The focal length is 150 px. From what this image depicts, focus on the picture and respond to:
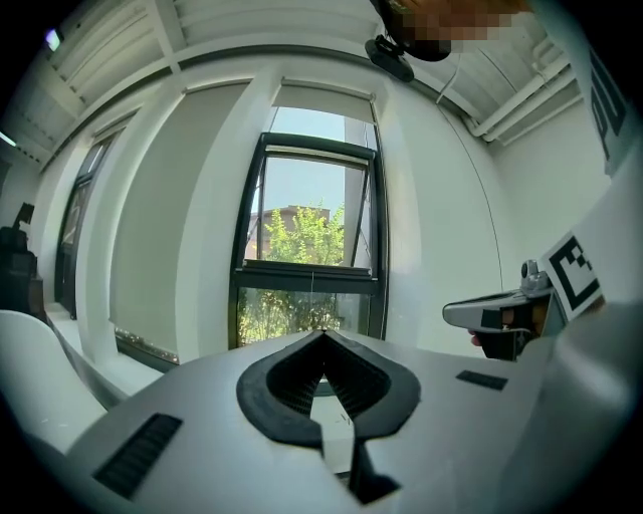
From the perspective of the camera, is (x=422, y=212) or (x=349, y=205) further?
(x=349, y=205)

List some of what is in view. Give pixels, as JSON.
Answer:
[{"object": "insect screen", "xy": [327, 97]}]

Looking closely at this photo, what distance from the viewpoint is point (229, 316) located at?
613mm

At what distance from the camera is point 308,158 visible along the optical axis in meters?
0.879

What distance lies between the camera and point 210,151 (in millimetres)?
427

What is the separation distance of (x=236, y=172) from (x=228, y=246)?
12.94 inches

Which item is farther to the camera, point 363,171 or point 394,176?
point 363,171

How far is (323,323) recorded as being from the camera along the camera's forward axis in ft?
2.676

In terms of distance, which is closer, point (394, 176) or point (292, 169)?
point (394, 176)

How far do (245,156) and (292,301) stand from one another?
2.574 ft

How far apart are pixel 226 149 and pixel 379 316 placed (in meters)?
1.016

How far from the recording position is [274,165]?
2.855 feet

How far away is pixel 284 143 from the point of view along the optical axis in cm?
77.2

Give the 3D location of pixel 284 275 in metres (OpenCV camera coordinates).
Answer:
(-0.175, 0.088, 0.686)

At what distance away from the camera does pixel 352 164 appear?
0.912 m

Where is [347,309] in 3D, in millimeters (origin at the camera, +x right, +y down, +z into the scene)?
(140, 308, 846)

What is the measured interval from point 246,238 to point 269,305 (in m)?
0.372

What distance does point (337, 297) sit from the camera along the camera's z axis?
841 millimetres
